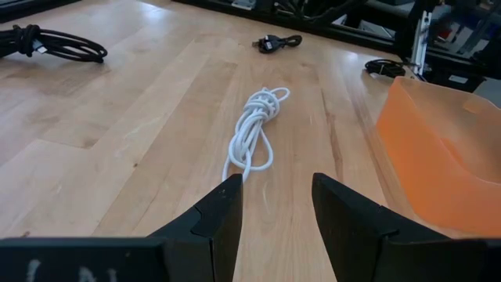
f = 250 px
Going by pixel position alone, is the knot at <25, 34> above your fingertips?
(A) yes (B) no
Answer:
A
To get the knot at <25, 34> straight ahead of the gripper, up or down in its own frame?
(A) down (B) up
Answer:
B
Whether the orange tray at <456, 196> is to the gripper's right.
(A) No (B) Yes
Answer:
B
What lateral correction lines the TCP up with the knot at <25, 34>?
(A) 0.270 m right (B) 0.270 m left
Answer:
B
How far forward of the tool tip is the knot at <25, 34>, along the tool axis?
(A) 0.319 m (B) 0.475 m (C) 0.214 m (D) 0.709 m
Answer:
C
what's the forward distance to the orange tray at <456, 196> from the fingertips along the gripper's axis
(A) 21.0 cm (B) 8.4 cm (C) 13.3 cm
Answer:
B
